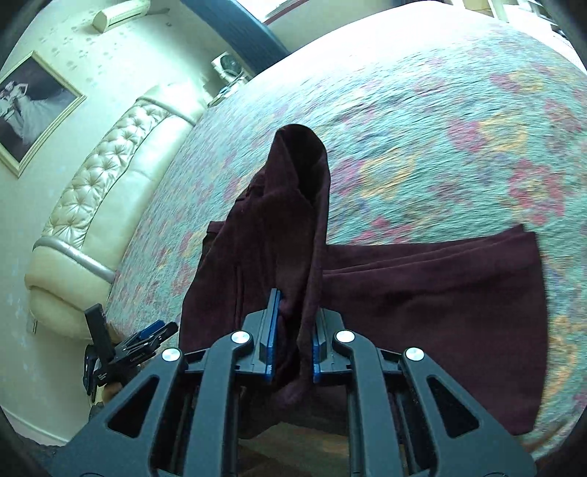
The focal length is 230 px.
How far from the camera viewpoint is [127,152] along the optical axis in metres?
1.170

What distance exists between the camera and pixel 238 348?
0.071 m

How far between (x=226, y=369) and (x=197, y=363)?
1.5 cm

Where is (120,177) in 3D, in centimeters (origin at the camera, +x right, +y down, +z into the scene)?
(-115.3, -38.5, 110.0)

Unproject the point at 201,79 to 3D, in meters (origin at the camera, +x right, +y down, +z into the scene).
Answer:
(-1.277, -2.122, 2.283)

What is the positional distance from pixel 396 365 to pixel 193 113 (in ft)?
7.086

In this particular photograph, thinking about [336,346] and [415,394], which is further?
[336,346]

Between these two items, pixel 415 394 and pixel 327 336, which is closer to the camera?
pixel 415 394

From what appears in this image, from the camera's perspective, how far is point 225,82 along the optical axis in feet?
7.976

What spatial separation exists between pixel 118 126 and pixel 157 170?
0.582 m

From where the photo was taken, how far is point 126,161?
1.152 meters

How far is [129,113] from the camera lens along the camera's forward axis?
4.075 feet

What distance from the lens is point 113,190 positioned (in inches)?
41.27

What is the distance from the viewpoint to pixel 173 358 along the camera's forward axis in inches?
2.35

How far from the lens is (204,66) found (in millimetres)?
2290

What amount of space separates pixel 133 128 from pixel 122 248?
94.7 centimetres

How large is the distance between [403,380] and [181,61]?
3.422 meters

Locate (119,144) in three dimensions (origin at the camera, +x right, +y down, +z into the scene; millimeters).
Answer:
(-1275, -661, 1134)

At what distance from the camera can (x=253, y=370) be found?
6.4 centimetres

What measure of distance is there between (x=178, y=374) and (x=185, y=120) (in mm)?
2044
